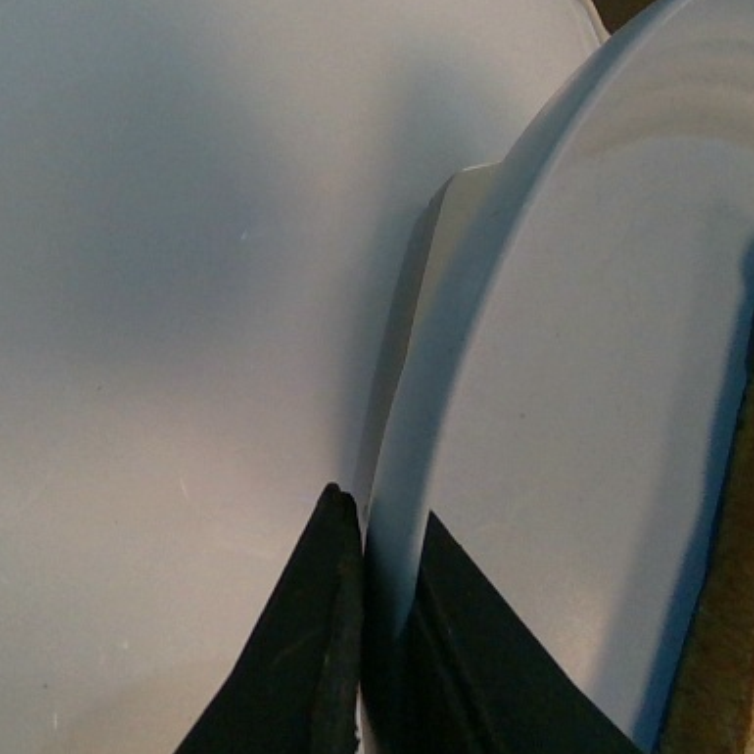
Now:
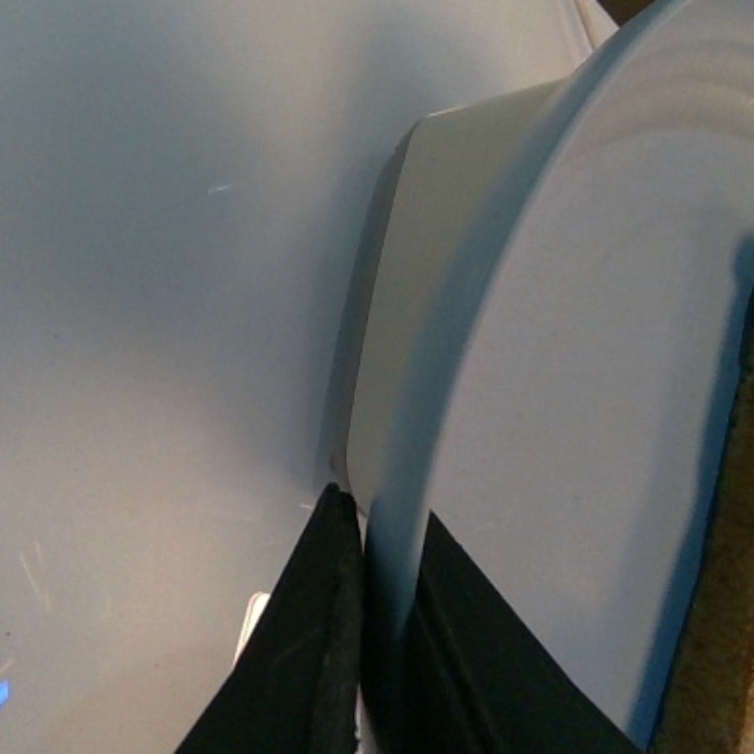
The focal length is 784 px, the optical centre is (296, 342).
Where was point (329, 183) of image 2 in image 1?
[366, 235]
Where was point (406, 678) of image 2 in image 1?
on the gripper
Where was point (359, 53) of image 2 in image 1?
[395, 108]
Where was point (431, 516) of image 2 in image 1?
on the gripper
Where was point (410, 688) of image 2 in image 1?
on the gripper
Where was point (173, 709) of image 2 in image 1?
hidden
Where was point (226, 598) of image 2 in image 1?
hidden
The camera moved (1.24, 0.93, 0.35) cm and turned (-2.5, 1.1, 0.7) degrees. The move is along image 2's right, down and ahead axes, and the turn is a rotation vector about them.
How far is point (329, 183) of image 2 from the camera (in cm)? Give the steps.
In image 1: (366, 235)
Lens distortion: small
With the camera's turn undone = (366, 235) rotated by (2.5, -1.1, -0.7) degrees = (350, 199)
Shift in x = 350 − 329 = 21 px
Pixels from centre = 350 − 296 = 54 px
Depth = (focal length × move right − pixels from centre × move ahead) / shift = (784 × 1.24 − 54 × 0.35) / 21 = (972.16 − 18.9) / 21 = 953.26 / 21 = 45.4 cm
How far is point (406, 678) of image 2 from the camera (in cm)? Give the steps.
In image 1: it moves with the camera, so can't triangulate
Estimated depth ≈ 7.9 cm
